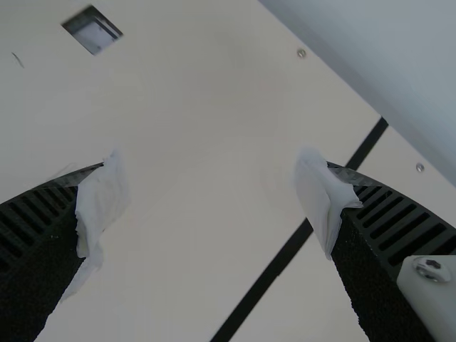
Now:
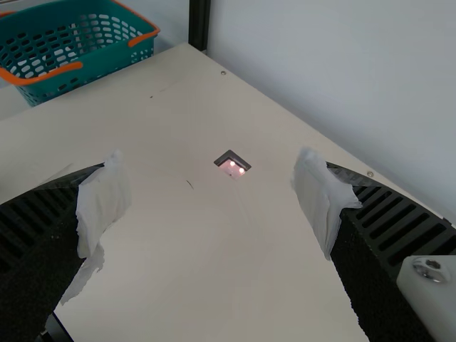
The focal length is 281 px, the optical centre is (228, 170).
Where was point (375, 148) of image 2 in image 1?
[315, 16]
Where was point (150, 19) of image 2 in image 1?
out of view
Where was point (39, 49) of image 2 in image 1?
out of view
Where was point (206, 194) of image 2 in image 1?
[45, 77]
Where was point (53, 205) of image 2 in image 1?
on the gripper
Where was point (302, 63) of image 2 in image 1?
out of view
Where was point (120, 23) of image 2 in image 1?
out of view
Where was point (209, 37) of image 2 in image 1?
out of view
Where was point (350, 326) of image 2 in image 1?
[226, 252]
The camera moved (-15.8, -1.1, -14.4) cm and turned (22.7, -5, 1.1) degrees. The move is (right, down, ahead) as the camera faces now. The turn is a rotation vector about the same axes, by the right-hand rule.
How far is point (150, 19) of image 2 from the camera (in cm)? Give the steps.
Same point in image 1: out of view, so can't triangulate
Depth ~ 92.7 cm
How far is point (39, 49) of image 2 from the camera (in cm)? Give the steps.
Same point in image 1: out of view, so can't triangulate
Depth ~ 75.5 cm
